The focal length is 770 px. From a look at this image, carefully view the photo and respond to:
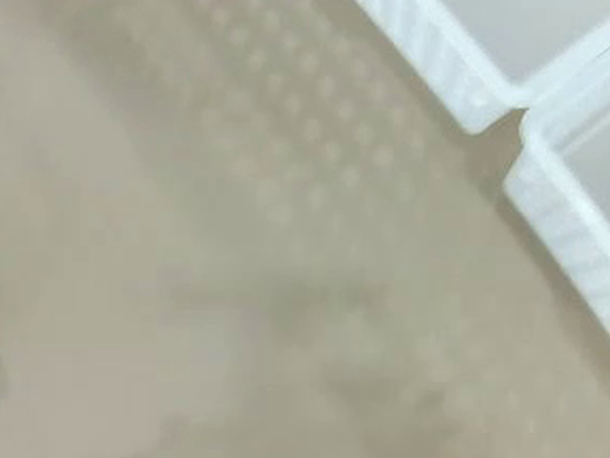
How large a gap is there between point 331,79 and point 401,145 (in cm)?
3.8

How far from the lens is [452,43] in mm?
230

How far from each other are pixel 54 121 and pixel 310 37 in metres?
0.110

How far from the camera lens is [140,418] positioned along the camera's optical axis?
11.12 inches

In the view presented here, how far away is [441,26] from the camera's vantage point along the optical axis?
22.9cm

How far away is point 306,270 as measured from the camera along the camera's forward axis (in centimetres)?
29.2

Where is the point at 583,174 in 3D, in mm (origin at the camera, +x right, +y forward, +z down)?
(111, 294, -23)

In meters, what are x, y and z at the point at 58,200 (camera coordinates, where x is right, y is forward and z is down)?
(-0.098, 0.296, -0.012)

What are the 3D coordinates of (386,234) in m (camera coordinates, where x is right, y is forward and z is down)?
(0.031, 0.294, 0.002)

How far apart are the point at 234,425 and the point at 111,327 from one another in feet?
0.198

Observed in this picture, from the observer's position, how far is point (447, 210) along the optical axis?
295 mm

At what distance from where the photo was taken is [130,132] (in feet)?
0.985

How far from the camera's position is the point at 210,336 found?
0.288 meters

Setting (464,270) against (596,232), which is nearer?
(596,232)

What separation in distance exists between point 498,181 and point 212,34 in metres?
0.129

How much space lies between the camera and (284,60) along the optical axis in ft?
1.000

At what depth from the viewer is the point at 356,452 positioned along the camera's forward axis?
0.922ft

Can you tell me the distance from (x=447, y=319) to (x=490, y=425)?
44mm

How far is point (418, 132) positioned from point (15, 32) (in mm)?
174

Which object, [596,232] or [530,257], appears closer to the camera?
[596,232]
